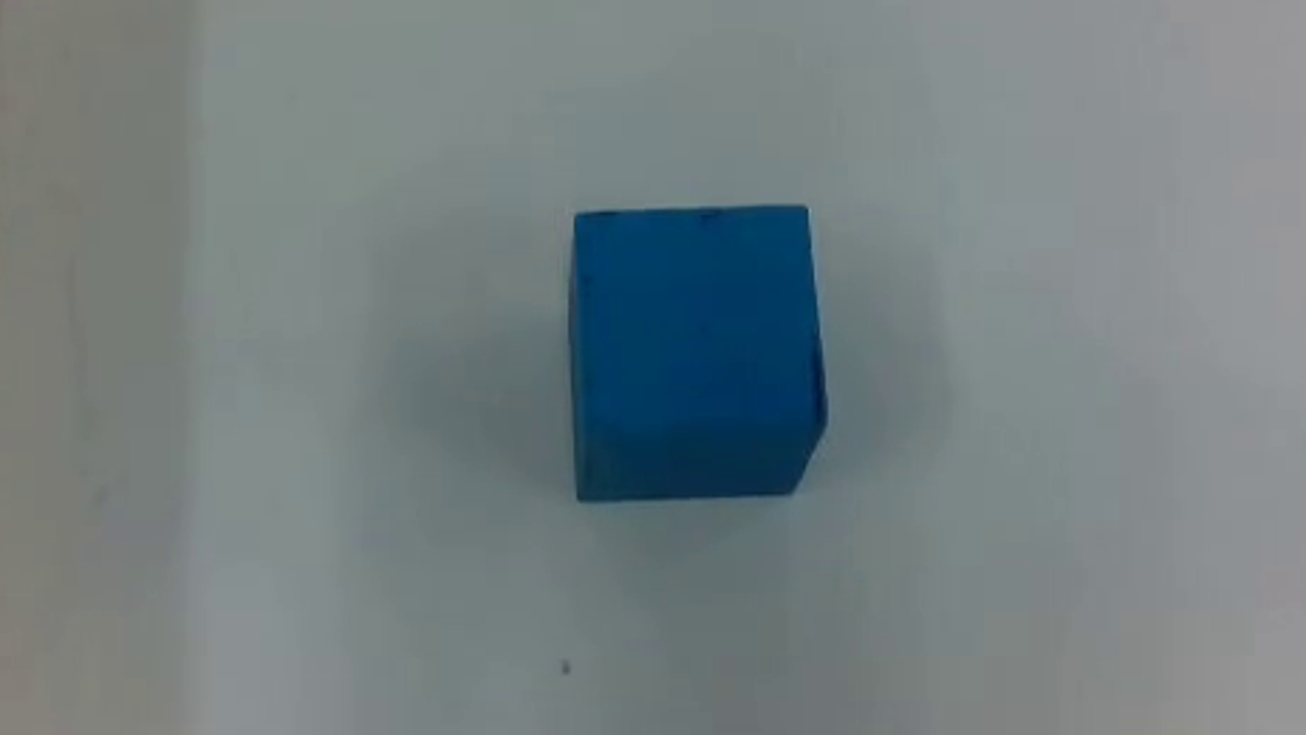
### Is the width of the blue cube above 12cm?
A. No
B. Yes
A

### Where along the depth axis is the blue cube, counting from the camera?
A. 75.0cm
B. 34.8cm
B

